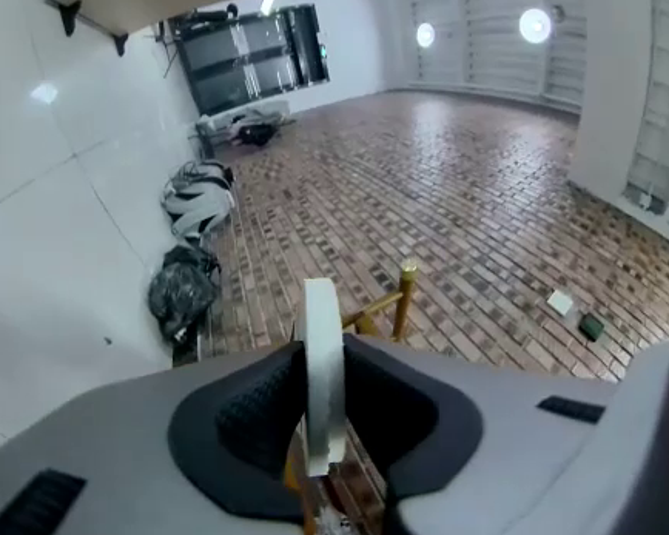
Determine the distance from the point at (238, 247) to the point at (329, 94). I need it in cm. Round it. 527 cm.
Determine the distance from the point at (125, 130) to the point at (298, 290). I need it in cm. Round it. 131 cm.
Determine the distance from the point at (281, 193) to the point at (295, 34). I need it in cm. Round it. 485 cm.
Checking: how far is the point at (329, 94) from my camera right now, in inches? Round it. 183 in.
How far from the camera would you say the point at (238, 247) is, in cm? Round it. 132 cm.
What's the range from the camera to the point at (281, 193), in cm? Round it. 172 cm.
